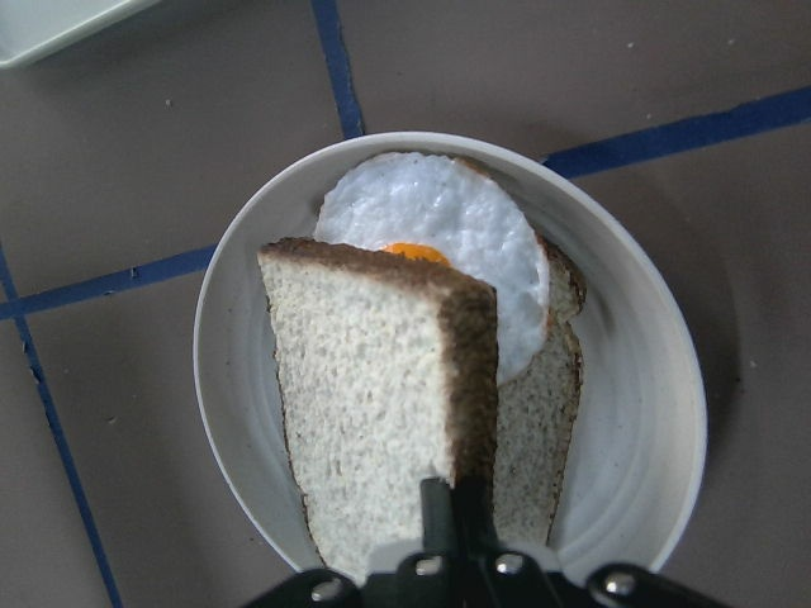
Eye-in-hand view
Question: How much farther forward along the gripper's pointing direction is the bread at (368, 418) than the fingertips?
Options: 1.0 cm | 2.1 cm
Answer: 1.0 cm

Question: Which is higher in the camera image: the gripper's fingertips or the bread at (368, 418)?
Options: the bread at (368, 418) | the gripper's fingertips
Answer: the bread at (368, 418)

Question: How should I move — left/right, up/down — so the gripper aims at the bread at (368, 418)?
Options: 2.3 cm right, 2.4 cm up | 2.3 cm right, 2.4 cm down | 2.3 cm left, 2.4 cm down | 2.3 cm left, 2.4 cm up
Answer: 2.3 cm left, 2.4 cm up

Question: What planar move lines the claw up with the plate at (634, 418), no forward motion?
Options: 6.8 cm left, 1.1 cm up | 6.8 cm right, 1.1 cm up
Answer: 6.8 cm right, 1.1 cm up

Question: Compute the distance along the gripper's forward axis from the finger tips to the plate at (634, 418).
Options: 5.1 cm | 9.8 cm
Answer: 5.1 cm

